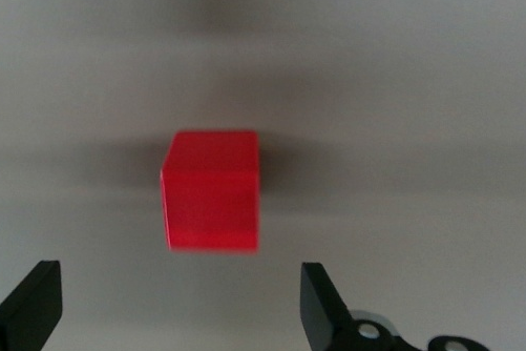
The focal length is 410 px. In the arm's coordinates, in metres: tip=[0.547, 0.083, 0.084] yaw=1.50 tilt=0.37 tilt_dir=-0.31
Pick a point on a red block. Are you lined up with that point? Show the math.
Red block: at (210, 178)
Going straight down, the gripper lands at: (193, 213)
Error right in the picture ≈ 0.009 m
Error up in the picture ≈ 0.020 m
Picture right, in the arm's axes = (cos(yaw), sin(yaw)) = (cos(1.50), sin(1.50)) = (0.071, 0.997)
Picture up, in the arm's axes = (-sin(yaw), cos(yaw)) = (-0.997, 0.071)
Move = error right × picture right + error up × picture up = 0.009 × (0.071, 0.997) + 0.020 × (-0.997, 0.071) = (-0.019, 0.010) m
New position = tip + move = (0.547, 0.083) + (-0.019, 0.010) = (0.528, 0.093) m
Distance to move = √((-0.019)² + 0.010²) = 0.021 m
Lined up (within 0.02 m)? 0.021 ≥ 0.02, so no
